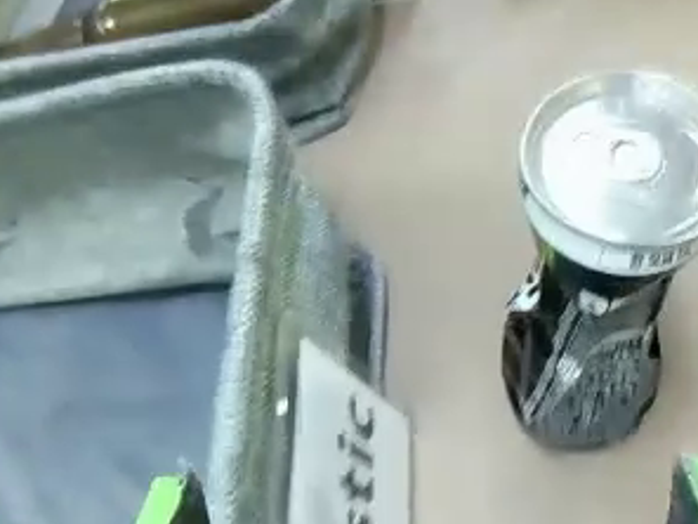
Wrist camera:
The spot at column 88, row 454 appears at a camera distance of 12.6in.
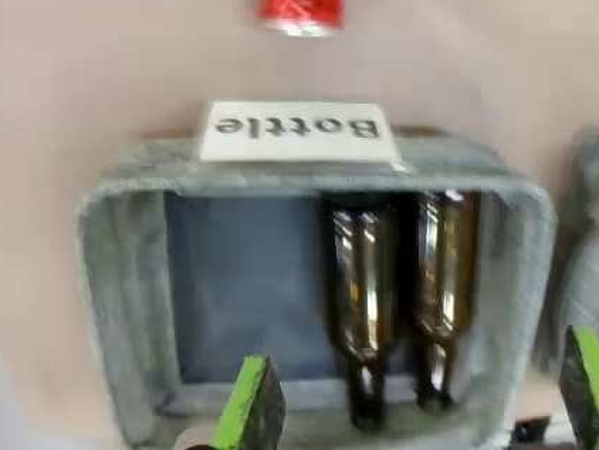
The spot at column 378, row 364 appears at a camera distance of 14.1in.
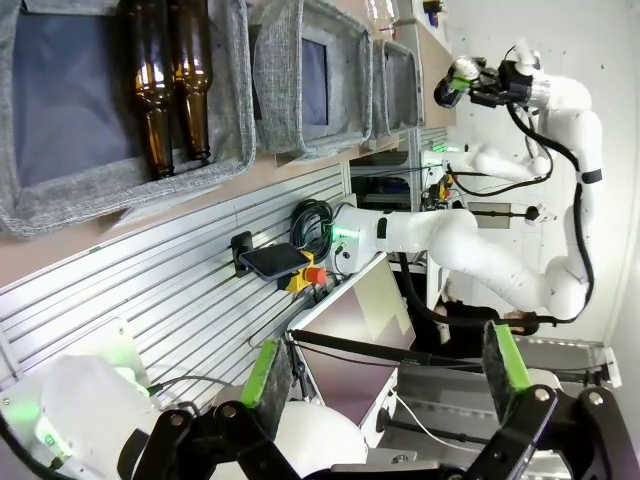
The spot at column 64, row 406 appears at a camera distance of 12.8in.
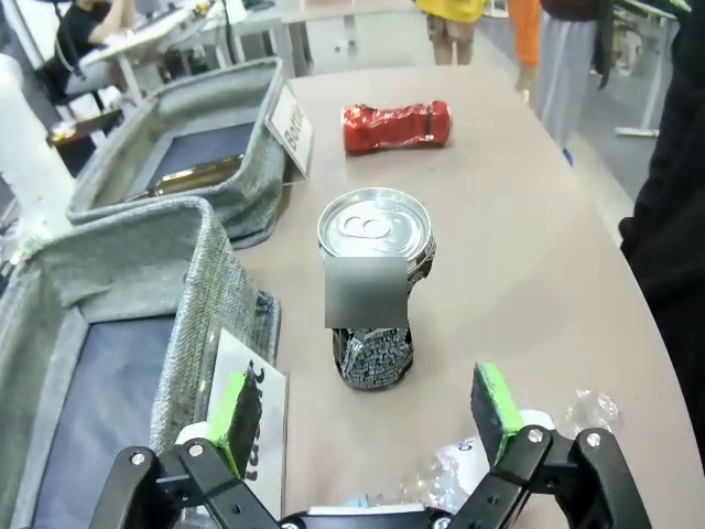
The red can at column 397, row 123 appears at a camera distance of 16.9in.
